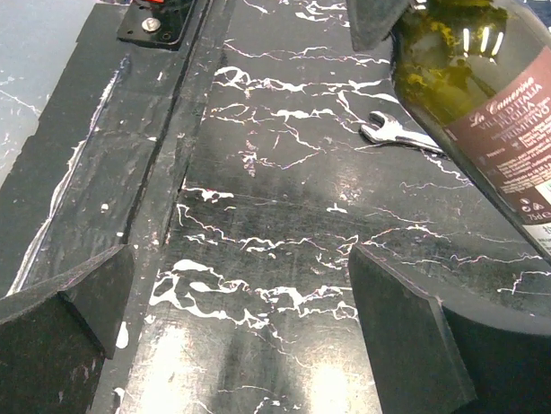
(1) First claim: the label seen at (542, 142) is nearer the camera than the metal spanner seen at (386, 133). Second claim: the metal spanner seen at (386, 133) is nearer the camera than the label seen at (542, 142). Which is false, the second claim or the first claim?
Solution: the second claim
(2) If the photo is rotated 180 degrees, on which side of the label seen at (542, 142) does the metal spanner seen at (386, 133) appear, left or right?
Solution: right
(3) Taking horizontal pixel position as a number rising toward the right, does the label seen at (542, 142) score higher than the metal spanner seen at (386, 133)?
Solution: yes
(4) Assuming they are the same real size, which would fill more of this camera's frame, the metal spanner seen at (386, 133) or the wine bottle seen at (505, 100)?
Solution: the wine bottle
